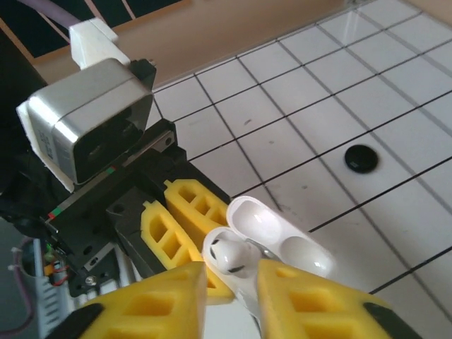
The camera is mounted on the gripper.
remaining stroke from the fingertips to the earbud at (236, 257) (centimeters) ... 2.6
